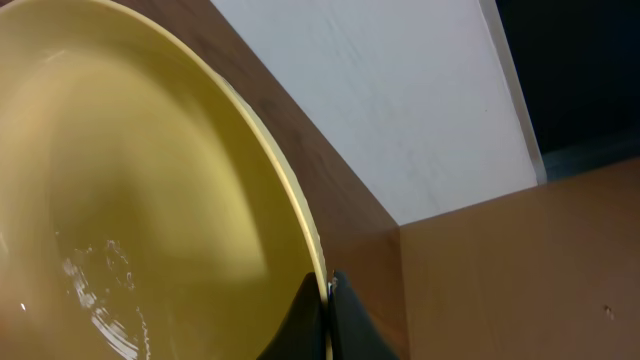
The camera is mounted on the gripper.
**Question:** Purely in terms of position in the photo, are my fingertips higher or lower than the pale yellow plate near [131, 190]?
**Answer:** lower

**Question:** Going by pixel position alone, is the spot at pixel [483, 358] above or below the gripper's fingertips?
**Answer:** below

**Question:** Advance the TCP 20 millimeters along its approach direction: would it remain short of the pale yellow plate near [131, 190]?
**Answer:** yes

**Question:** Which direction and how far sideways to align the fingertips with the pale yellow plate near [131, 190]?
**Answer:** 0.078 meters left

